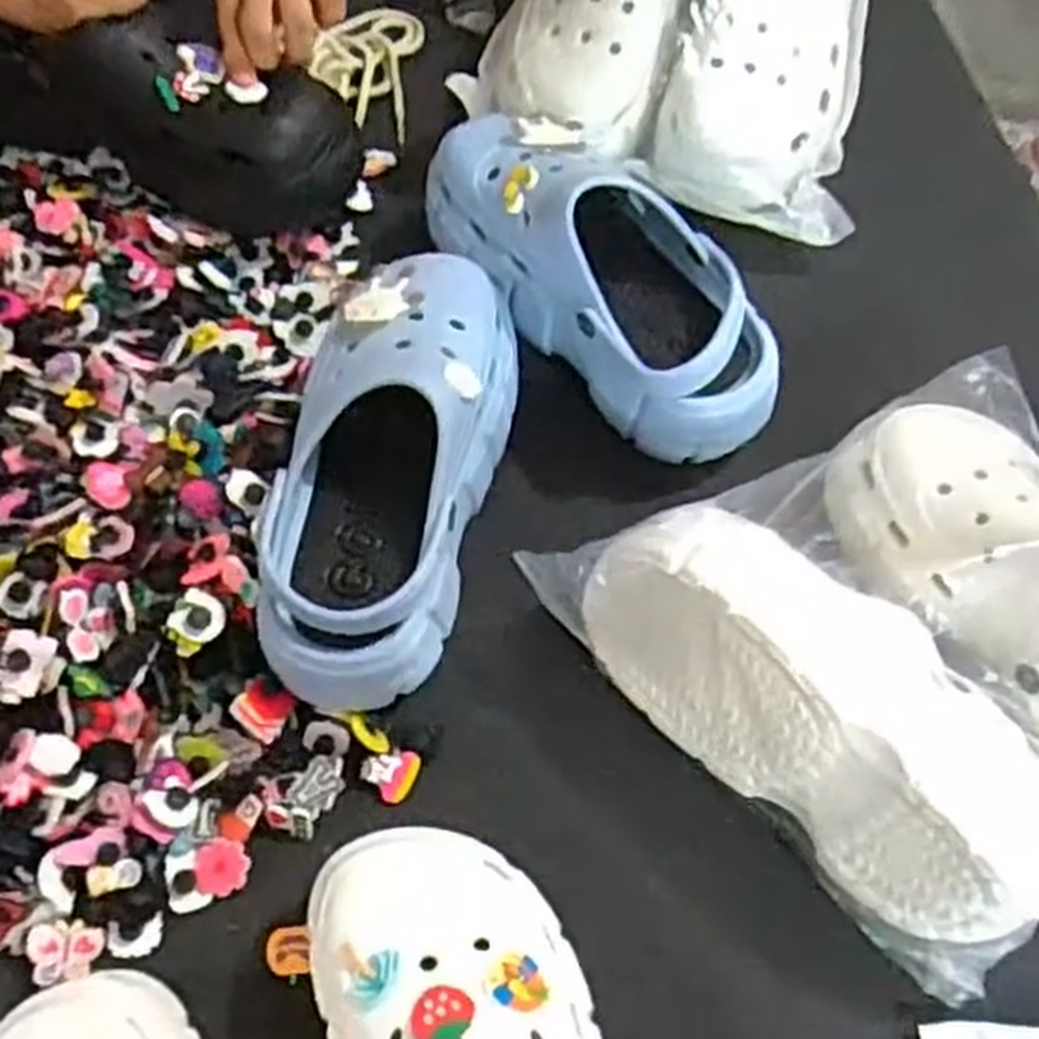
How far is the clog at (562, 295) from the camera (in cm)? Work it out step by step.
Edge pixels: (456, 125), (762, 431)
Physical size: about 25.8 cm
Size in the image = sqrt((762 - 456)^2 + (431 - 125)^2) = 433 px
Focal length: about 1080 px
Distance from the camera = focal length * physical size / size in the image = 1080 * 25.8 / 433 = 64.4 cm
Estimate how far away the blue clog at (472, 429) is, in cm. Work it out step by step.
Edge pixels: (452, 253), (318, 708)
Physical size: about 25.6 cm
Size in the image = sqrt((452 - 318)^2 + (708 - 253)^2) = 474 px
Distance from the camera = focal length * physical size / size in the image = 1080 * 25.6 / 474 = 58.3 cm
